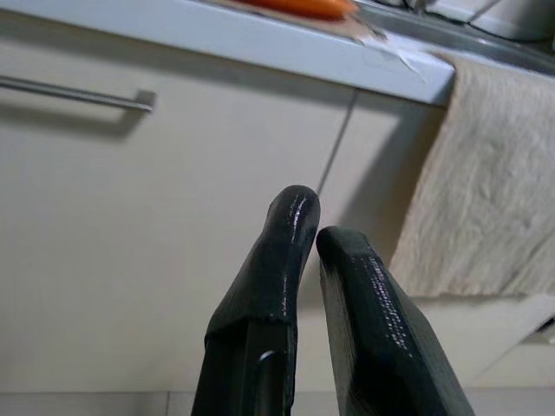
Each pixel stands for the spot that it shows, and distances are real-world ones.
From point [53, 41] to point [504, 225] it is 501 millimeters.
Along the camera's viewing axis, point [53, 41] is 271 millimeters out.
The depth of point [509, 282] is 500 millimeters.
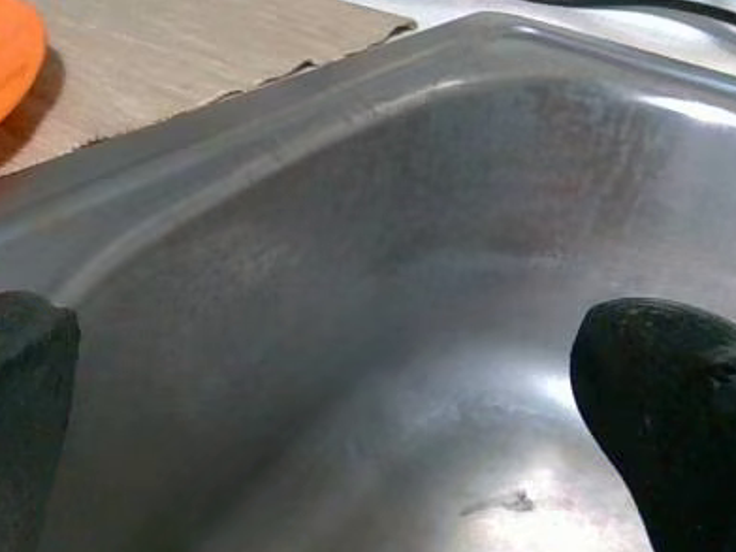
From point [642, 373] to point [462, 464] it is 285 millimeters.
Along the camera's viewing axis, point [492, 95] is 314 millimeters out.
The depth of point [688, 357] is 83 millimeters.
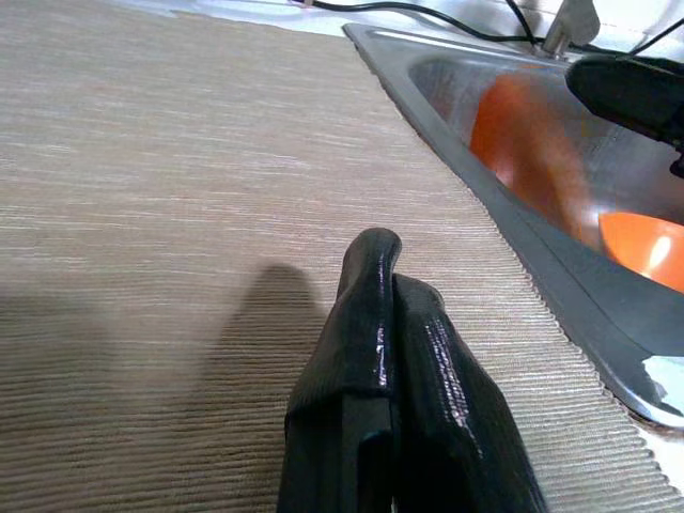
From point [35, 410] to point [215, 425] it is 35 millimeters.
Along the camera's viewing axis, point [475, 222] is 173 millimeters out.
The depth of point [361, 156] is 202 millimeters.
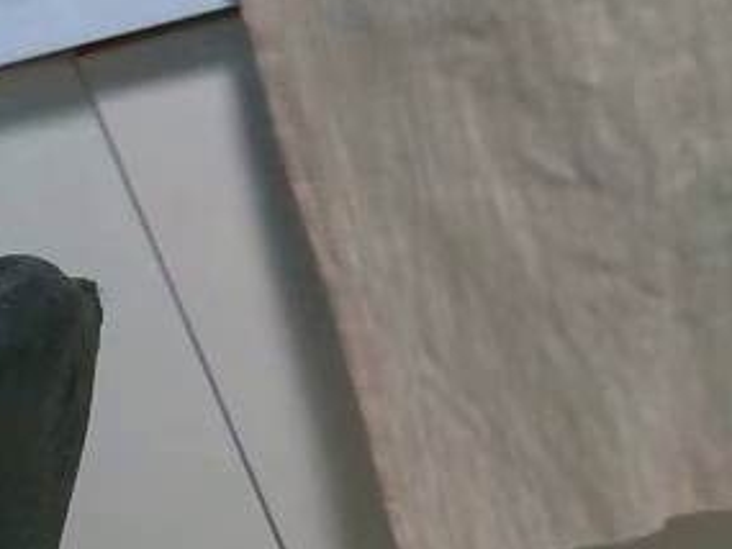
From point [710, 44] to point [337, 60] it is 118 millimeters.
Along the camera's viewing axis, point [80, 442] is 98 millimeters out.
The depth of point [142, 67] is 369 millimeters.
